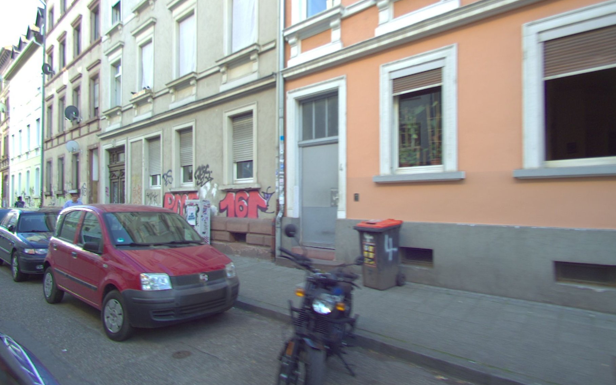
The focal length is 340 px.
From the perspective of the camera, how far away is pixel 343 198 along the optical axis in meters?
6.71

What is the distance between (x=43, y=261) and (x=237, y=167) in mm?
4843

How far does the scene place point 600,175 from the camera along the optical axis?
4.32 meters

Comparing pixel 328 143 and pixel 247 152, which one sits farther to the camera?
pixel 247 152

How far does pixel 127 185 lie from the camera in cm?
1301

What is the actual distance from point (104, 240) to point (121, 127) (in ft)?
32.4

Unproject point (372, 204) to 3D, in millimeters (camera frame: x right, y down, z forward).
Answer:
(1187, 215, 6330)

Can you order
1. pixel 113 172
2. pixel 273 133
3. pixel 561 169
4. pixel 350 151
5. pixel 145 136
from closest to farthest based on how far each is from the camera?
pixel 561 169 → pixel 350 151 → pixel 273 133 → pixel 145 136 → pixel 113 172

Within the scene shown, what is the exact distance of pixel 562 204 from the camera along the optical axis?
455 centimetres

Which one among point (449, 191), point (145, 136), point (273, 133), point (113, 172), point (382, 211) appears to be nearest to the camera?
point (449, 191)

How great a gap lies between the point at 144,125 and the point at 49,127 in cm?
1351

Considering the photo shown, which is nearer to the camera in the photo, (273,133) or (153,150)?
(273,133)

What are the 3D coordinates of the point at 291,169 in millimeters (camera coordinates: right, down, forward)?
(-378, -496, 7603)

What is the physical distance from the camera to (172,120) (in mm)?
10997

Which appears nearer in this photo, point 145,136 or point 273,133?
point 273,133

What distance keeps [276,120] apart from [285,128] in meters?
0.40

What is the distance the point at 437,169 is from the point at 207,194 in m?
6.40

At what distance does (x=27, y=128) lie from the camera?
24190 mm

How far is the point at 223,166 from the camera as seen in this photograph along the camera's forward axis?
9163 mm

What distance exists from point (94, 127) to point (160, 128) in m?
6.48

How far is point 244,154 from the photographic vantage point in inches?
351

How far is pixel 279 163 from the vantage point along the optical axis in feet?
25.2

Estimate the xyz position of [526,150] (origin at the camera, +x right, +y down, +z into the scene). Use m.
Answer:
(3.05, -0.58, 4.83)
